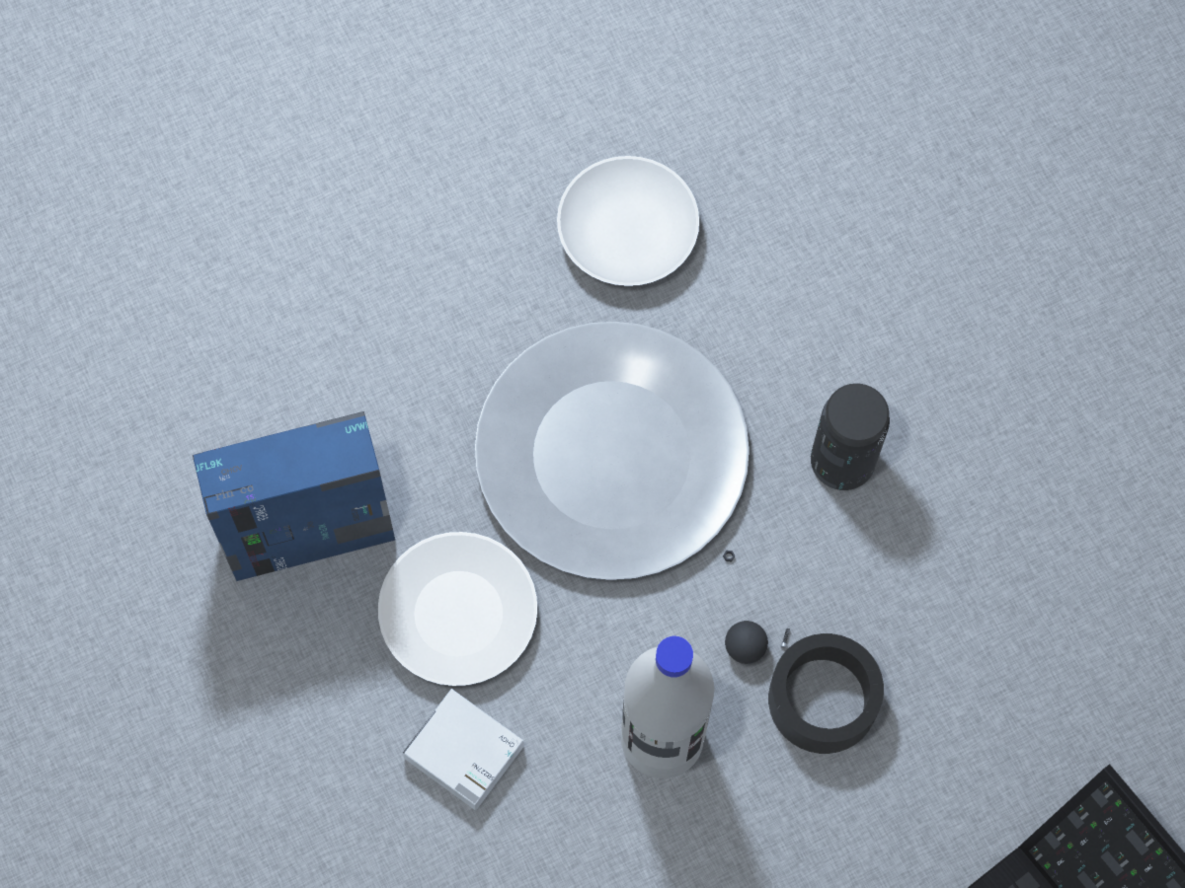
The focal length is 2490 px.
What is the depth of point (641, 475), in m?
2.363
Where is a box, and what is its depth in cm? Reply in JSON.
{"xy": [463, 749], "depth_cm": 224.9}
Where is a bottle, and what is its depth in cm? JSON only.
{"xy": [666, 708], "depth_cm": 207.0}
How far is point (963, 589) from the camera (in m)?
2.331
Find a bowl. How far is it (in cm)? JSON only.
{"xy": [628, 220], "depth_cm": 245.1}
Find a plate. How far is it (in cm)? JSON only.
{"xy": [457, 608], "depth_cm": 231.8}
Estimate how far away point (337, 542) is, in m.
2.301
